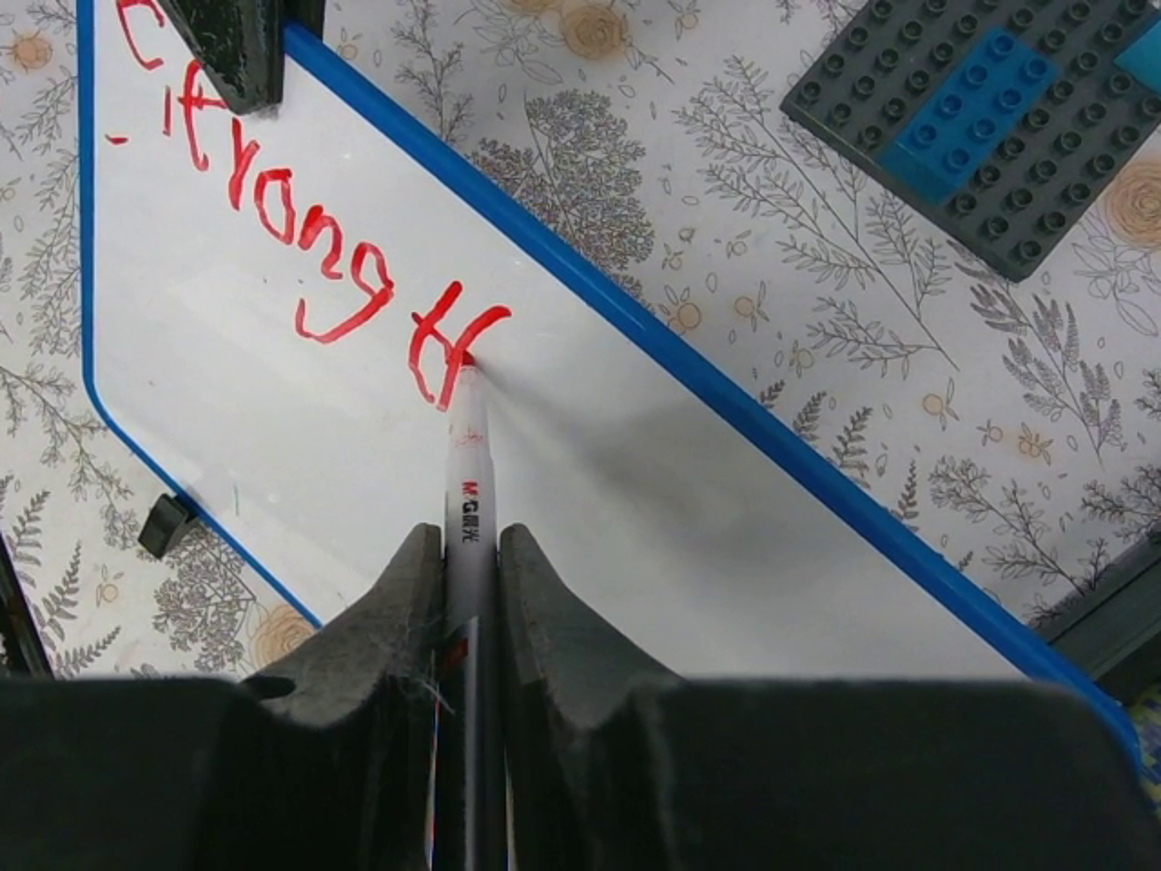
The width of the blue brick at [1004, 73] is 0.031 meters.
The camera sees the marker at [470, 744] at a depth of 0.106 meters.
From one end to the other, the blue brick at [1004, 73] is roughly 0.069 meters.
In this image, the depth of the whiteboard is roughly 0.251 meters.
